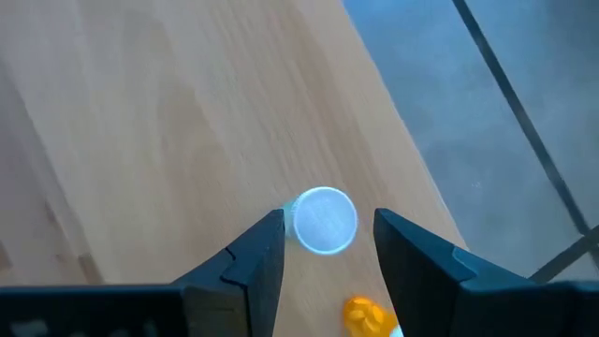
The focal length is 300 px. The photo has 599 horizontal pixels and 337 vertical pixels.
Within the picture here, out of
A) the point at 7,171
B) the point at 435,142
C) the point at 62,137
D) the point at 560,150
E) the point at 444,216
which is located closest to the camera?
the point at 62,137

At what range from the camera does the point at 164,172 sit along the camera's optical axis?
0.535 feet

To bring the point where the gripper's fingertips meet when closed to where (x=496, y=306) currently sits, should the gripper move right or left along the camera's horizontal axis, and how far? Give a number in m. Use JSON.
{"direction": "right", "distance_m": 0.021}

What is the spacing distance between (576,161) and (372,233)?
1.933 m

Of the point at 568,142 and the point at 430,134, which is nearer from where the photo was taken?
the point at 430,134

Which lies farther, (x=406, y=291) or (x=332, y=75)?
(x=332, y=75)

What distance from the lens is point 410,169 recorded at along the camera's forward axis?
0.646 ft

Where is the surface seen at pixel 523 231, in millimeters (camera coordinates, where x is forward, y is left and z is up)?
(1406, -1020, -293)

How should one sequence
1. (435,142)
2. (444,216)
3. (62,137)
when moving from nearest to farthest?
(62,137), (444,216), (435,142)

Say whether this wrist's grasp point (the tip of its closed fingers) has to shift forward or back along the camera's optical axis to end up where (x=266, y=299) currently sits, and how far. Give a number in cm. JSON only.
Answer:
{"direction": "back", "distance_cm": 3.5}

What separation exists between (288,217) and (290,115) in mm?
83

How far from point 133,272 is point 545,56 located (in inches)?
83.22

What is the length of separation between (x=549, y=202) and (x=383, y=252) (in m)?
1.814

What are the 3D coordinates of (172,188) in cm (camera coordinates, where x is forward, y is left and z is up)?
(16.3, 7.1, -1.1)

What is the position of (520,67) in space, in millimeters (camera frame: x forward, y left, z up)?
(1565, -1122, 525)

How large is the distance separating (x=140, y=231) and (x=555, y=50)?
7.164 ft

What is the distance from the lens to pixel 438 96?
4.625 ft

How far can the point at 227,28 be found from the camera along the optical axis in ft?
0.594

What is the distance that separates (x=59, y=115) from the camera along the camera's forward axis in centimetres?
15.7

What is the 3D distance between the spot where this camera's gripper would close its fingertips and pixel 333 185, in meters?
0.074

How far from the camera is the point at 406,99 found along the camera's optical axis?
136.8 centimetres

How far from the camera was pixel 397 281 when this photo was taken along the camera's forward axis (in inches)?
3.40

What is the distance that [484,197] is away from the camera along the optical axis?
1.382 meters

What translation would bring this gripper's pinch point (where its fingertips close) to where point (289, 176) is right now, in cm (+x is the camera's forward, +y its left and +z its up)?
(6.8, 1.9, 1.4)

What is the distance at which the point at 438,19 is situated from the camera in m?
1.484

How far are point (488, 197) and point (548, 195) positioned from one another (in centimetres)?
36.9

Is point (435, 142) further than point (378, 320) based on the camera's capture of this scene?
Yes
